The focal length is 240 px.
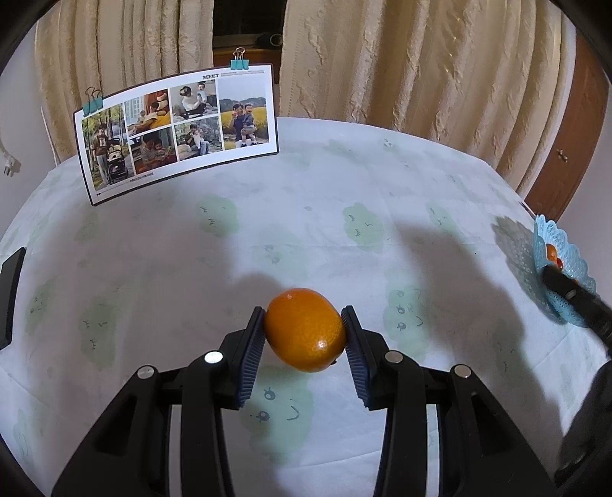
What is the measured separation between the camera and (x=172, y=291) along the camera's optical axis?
0.167m

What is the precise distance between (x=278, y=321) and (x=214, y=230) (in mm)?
145

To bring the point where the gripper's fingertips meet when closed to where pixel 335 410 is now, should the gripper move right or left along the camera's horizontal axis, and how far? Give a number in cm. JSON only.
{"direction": "right", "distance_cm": 2.0}

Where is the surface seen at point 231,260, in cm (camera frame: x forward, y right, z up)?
(19.4, -6.2, -0.8)

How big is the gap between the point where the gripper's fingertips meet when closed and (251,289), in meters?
0.062

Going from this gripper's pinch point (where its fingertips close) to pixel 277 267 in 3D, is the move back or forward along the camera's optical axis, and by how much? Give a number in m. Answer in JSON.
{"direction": "forward", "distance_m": 0.064}

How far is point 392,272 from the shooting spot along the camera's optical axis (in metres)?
0.202

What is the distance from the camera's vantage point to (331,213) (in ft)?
0.815

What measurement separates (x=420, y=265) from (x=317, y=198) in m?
0.136

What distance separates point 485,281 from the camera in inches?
7.99

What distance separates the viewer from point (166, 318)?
5.94 inches

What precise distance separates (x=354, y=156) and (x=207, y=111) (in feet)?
0.770

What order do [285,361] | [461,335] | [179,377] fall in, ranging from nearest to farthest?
[179,377]
[285,361]
[461,335]

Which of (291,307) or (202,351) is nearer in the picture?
(291,307)

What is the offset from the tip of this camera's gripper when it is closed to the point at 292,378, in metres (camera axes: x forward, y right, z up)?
(0.005, -0.007, -0.047)

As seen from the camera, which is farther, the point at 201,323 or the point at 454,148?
the point at 454,148

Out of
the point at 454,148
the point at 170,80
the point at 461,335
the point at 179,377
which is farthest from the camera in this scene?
the point at 454,148

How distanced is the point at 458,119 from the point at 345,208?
787 mm

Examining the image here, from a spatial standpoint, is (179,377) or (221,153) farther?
(221,153)

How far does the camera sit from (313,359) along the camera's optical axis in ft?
0.312

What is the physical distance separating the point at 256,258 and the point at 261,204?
0.249ft

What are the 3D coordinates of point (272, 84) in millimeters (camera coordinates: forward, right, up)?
(274, -45, 241)

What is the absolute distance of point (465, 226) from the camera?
0.865 ft

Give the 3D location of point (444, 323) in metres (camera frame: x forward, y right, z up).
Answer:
(0.169, 0.121, -0.062)

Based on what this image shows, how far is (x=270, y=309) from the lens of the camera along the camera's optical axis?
111 millimetres

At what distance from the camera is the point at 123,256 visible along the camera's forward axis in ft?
0.598

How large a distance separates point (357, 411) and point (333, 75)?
678mm
